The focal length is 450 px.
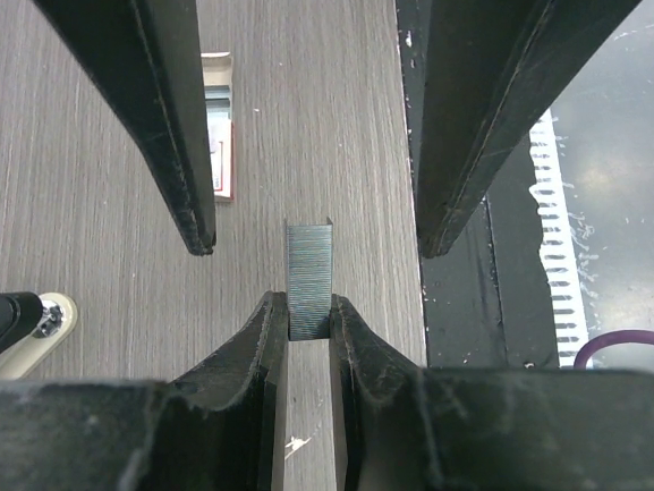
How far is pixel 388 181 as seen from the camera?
0.372m

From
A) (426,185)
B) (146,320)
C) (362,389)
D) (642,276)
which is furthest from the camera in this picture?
(642,276)

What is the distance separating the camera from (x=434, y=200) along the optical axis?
4.69 inches

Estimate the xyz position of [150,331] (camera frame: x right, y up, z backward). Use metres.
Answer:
(-0.134, -0.065, -0.333)

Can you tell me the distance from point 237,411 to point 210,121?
0.346 meters

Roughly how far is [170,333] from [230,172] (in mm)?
134

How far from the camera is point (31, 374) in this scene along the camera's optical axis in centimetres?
32.1

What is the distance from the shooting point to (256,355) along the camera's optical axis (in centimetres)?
9.2

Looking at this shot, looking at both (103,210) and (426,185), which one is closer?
(426,185)

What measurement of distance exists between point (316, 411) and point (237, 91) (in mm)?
271

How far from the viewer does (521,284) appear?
353mm

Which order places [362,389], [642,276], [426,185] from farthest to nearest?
[642,276] → [426,185] → [362,389]

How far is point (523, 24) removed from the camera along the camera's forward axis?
0.075m

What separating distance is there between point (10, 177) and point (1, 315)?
5.56 inches

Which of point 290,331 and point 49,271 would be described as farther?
point 49,271

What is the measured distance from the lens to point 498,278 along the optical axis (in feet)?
1.158

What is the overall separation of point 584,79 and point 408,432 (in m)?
0.458

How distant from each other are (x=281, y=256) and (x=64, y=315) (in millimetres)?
168

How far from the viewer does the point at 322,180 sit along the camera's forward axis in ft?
1.210

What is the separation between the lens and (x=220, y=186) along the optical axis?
0.350 meters

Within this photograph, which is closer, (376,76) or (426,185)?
(426,185)

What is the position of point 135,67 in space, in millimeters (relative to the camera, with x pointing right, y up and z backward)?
(-33, 30, -75)

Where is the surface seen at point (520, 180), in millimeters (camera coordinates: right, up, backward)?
(162, 54, -375)
